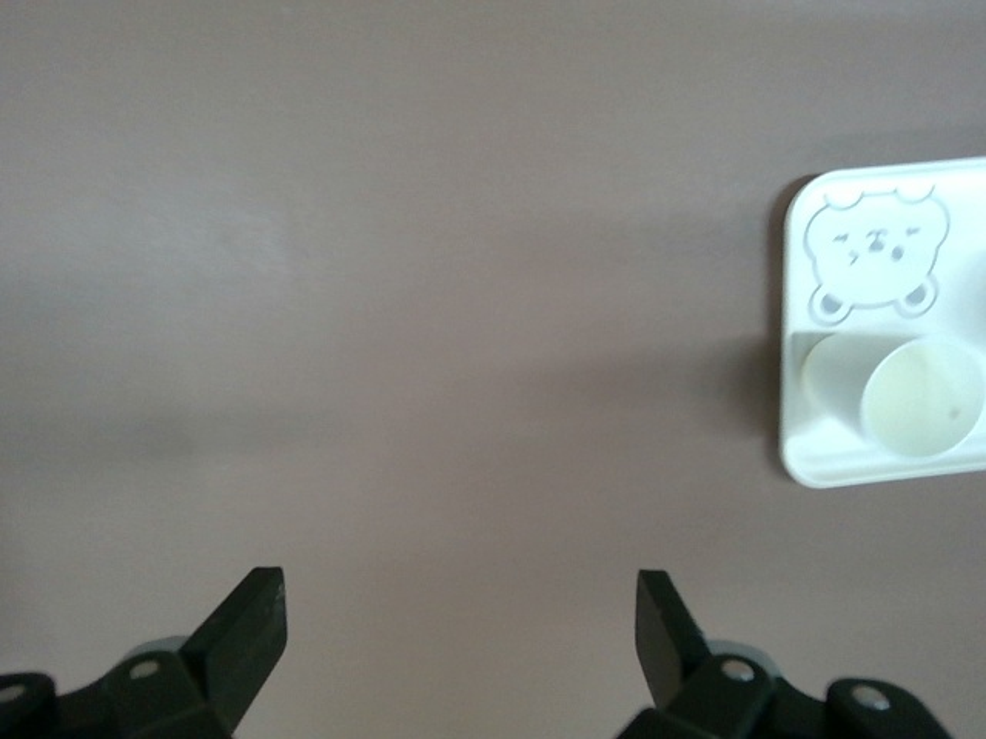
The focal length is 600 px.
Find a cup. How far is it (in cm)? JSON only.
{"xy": [909, 393], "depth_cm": 35.6}
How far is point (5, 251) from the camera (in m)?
0.375
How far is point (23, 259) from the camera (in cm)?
37.6
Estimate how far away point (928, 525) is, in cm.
45.8
